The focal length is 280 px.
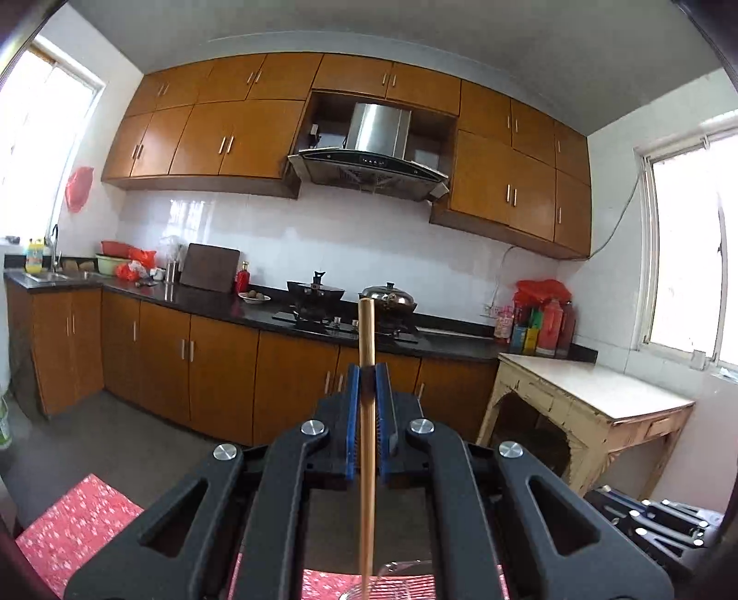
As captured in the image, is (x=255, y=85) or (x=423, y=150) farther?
(x=423, y=150)

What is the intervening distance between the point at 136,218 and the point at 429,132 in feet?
7.465

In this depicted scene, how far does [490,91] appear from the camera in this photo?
1341 millimetres

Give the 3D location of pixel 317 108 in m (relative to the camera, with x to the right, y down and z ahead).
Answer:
(-0.322, -1.199, 1.471)

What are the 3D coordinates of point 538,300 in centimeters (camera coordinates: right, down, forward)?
(108.4, 0.2, 159.3)

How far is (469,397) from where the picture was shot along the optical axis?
126.3 cm

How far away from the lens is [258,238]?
1695mm

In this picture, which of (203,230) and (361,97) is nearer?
(361,97)

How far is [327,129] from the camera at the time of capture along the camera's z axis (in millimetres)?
1656

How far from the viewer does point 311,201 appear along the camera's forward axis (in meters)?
1.699

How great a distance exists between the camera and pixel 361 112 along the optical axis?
4.516 ft

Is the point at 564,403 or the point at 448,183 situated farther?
the point at 448,183

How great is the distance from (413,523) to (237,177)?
6.275 feet

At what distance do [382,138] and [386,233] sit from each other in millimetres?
588

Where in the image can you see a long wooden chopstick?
(367,333)

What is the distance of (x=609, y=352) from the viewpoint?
118.9 centimetres

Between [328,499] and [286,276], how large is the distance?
1.285m

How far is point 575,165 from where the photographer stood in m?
1.412
